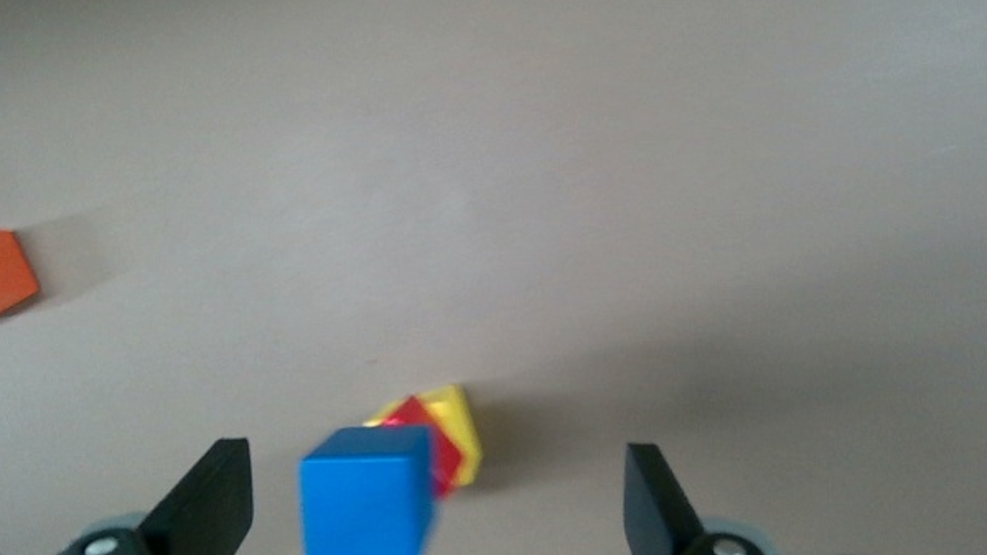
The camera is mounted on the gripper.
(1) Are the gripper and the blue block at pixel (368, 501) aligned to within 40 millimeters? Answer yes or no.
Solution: no
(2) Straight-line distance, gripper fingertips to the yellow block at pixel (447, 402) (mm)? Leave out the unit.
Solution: 231
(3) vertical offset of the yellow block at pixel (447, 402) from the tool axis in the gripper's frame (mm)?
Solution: 73 down
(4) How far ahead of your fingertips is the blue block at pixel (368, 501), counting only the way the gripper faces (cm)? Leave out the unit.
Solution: 8.6
